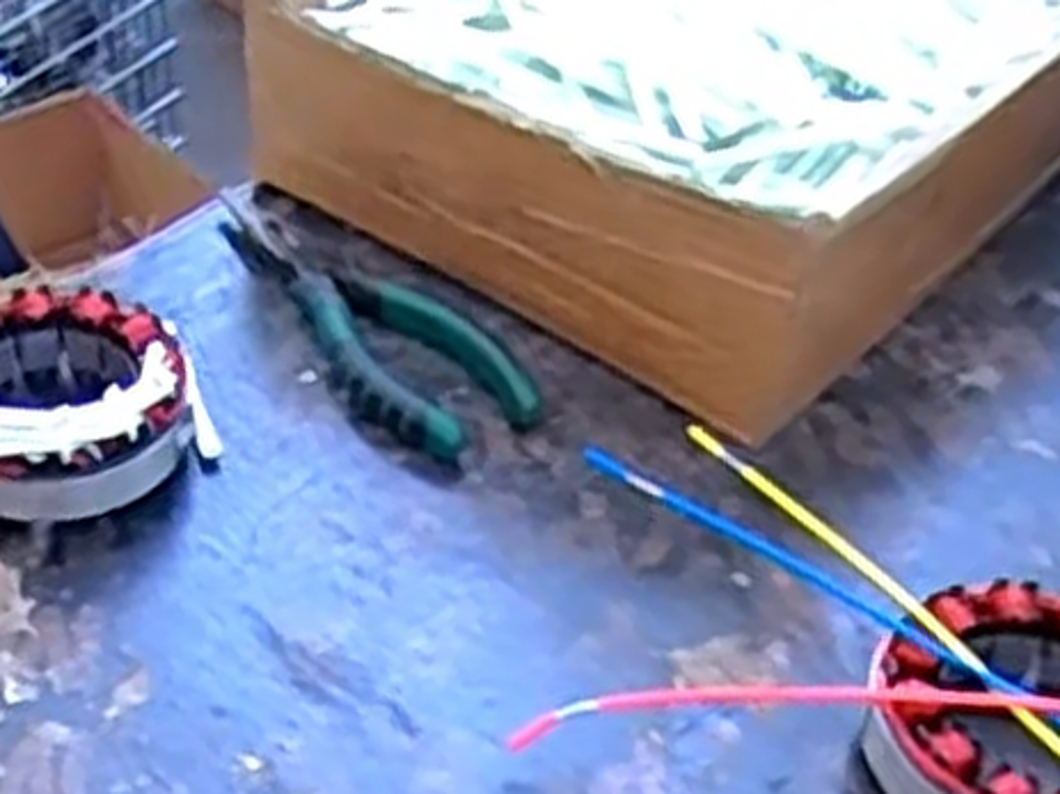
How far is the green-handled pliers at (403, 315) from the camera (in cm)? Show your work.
Edge pixels: (219, 223), (541, 421)
True size across the view ~ 13.3 cm
Size in the image = sqrt((541 - 219)**2 + (421 - 223)**2) = 378 px
Focal length ~ 1690 px
Distance from the camera = focal length * true size / size in the image = 1690 * 13.3 / 378 = 59.5 cm
